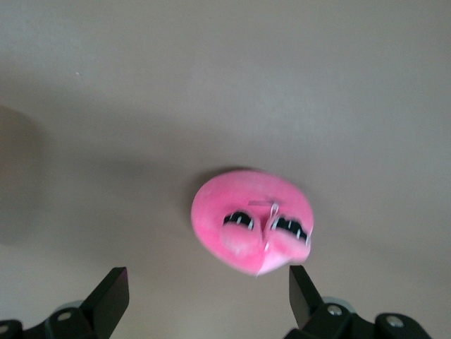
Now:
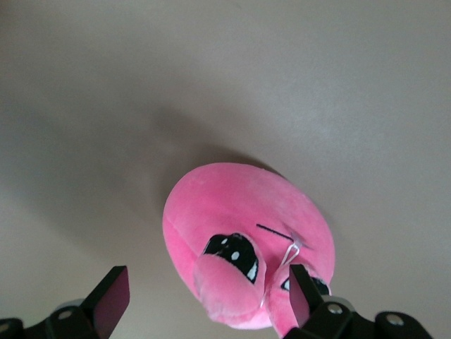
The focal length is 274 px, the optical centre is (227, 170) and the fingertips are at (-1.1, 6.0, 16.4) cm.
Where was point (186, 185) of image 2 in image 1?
[200, 198]
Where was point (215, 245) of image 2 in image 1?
[226, 219]
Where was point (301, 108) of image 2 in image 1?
[254, 123]
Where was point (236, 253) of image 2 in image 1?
[239, 217]
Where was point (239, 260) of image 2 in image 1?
[241, 221]
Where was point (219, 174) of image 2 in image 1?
[217, 183]
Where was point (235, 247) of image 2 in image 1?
[237, 215]
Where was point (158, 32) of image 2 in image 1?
[145, 112]
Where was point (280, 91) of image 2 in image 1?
[236, 118]
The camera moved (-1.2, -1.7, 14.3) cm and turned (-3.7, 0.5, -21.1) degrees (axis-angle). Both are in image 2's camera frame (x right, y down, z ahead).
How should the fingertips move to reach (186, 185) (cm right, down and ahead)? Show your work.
Same point in image 1: (200, 198)
Lens distortion: small, but the parallax is too slight for a reliable depth
Estimated depth ≈ 30.8 cm
Right of the camera = (x - centre x) * depth / focal length = (186 - 227) * 30.8 / 274 = -4.6 cm
Down from the camera = (y - centre y) * depth / focal length = (185 - 170) * 30.8 / 274 = 1.7 cm
From the fingertips = (right, down, depth) - fingertips = (-4.6, 1.7, 30.8) - (-1.1, 6.0, 16.4) = (-3.5, -4.3, 14.4) cm
Would the fingertips close on that exact spot? no
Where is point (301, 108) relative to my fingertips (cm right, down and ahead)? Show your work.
Same point in image 1: (254, 123)
Lens distortion: small
Corrected for the turn = (254, 123) rotated by (3.7, -0.5, 21.1) degrees = (270, 118)
Disparity in x = 270 - 301 = -31 px
Pixels from centre = 270 - 227 = 43 px
Depth = (focal length * move right - pixels from centre * move ahead) / disparity = (274 * (-1.2) - 43 * 14.3) / (-31) = (-328.8 - 614.9) / (-31) = -943.7 / (-31) = 30.4 cm
Right of the camera = (x - centre x) * depth / focal length = (301 - 227) * 30.4 / 274 = 8.2 cm
Down from the camera = (y - centre y) * depth / focal length = (108 - 170) * 30.4 / 274 = -6.9 cm
From the fingertips = (right, down, depth) - fingertips = (8.2, -6.9, 30.4) - (-1.1, 6.0, 16.4) = (9.3, -12.9, 14.0) cm
Would the fingertips close on that exact spot? no
